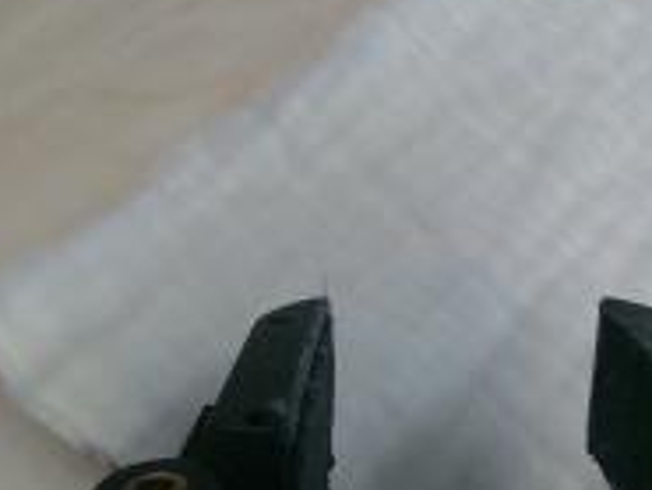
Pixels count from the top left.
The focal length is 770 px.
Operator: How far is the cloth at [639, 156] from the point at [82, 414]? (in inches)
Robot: My estimate is 4.8 inches.
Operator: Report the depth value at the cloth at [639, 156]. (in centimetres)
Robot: Looks like 16.2 centimetres.
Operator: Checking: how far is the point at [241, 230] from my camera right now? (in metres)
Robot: It's roughly 0.154 metres from the lens.
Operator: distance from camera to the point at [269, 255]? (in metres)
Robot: 0.151 metres.
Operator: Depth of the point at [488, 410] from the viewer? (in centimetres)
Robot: The camera is 13.4 centimetres from the point at [488, 410].
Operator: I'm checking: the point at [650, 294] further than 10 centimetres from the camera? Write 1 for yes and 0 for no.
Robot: 1
